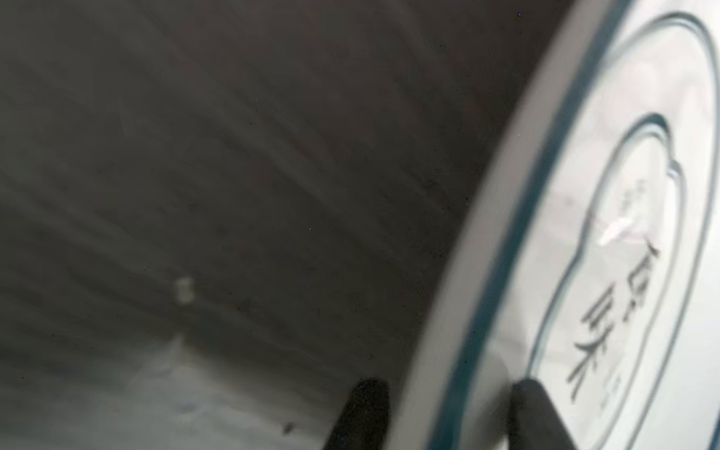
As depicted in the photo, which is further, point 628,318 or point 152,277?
point 628,318

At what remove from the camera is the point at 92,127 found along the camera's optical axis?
0.076m

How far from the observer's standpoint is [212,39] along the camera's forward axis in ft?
0.252

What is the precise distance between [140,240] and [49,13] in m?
0.033

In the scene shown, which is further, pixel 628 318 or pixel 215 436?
pixel 628 318

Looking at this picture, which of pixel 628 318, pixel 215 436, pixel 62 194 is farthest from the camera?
pixel 628 318

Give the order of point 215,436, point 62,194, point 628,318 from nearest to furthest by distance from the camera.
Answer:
point 62,194, point 215,436, point 628,318

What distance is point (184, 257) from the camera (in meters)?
0.092

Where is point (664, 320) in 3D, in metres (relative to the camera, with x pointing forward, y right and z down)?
(0.168, 0.099, 0.029)

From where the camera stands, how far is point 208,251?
0.093m

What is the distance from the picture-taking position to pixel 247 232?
0.095 metres

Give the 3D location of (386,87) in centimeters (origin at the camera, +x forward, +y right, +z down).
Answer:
(9.2, 0.5, -2.3)

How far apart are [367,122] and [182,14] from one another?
0.112 feet

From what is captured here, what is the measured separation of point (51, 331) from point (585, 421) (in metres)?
0.123

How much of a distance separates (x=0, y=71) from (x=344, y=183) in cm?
5.1

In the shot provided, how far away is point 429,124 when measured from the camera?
0.099 metres

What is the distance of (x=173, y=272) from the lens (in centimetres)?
9.3

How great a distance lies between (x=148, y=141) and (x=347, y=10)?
34mm

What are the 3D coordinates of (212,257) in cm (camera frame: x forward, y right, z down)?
(9.4, -2.3, 0.4)

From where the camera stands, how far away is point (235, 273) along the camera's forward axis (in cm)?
9.8

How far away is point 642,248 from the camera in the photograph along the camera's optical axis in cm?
13.9
